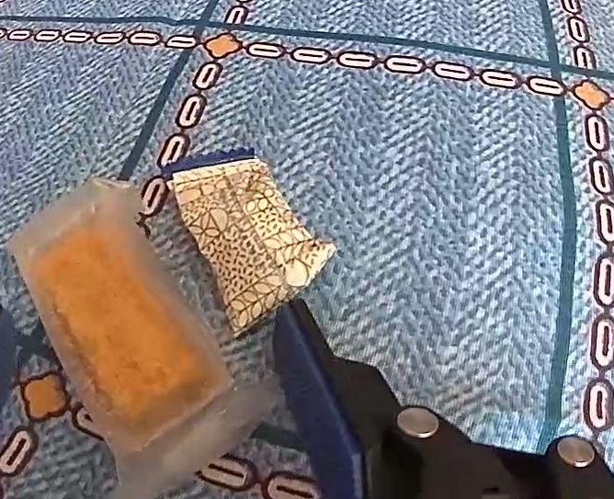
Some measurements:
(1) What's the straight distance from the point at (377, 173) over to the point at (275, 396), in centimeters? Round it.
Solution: 7
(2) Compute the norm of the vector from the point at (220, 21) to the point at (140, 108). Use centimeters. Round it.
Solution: 5
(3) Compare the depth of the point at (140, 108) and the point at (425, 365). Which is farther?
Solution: point at (140, 108)
